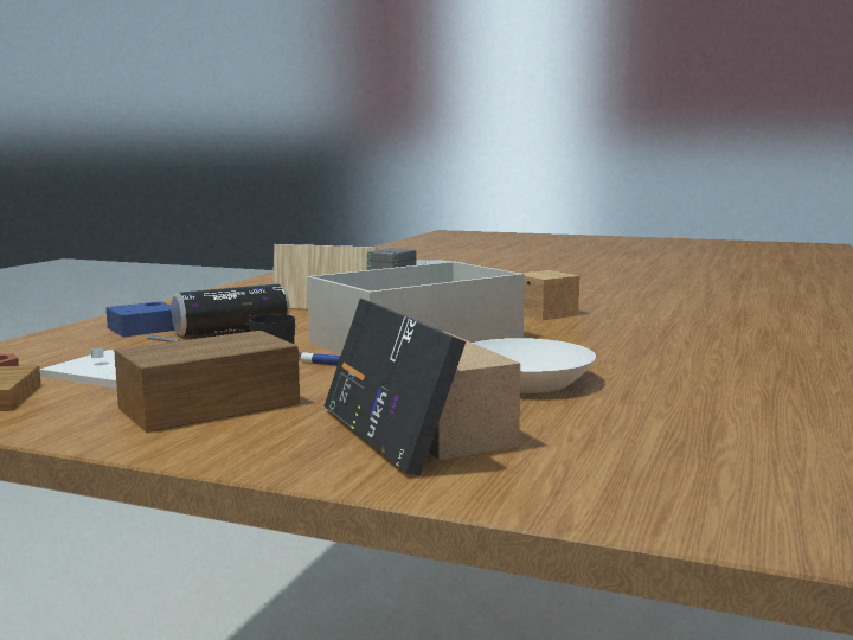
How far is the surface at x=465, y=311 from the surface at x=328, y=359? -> 164 mm
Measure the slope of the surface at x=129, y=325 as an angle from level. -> 90°
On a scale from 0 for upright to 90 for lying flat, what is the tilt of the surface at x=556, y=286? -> 0°
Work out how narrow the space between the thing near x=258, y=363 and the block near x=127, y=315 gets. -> 290 mm
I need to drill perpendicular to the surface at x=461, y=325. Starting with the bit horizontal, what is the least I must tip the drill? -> 0°
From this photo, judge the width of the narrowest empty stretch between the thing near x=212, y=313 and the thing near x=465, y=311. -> 83 mm
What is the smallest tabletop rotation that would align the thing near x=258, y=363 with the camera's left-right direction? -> 35°
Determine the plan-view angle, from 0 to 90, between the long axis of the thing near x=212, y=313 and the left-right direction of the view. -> 30°
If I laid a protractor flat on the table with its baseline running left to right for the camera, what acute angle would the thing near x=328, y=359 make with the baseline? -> 20°
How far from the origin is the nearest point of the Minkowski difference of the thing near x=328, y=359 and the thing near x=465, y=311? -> 20 mm
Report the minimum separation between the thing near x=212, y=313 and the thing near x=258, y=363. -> 227 mm
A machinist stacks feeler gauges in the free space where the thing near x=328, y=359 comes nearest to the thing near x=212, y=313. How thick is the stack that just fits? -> 164 mm
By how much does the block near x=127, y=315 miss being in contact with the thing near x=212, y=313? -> 11 mm
